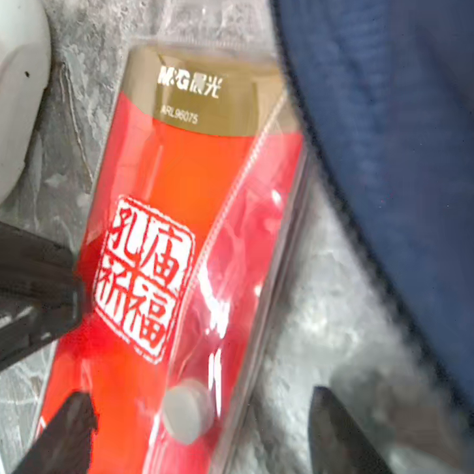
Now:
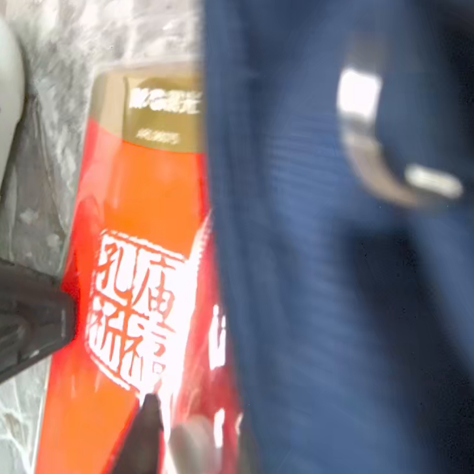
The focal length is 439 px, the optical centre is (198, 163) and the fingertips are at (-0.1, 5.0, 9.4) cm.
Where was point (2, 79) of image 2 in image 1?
[31, 43]
